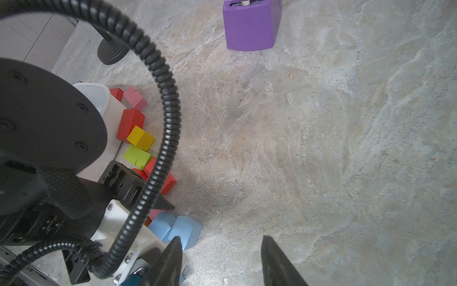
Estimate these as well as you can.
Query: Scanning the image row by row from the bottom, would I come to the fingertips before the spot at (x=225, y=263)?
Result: no
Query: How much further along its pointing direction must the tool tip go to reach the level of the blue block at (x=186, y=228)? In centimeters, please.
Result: 9.0 centimeters
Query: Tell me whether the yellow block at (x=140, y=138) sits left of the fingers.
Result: yes
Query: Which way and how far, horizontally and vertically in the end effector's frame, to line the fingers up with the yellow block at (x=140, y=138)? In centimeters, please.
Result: left 15.2 centimeters; down 2.4 centimeters
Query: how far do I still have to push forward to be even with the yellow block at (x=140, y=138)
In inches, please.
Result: 8.3 inches
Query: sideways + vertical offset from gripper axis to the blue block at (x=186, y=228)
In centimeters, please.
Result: left 4.9 centimeters; down 9.9 centimeters
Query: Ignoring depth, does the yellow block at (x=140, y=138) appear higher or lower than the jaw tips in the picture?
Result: higher
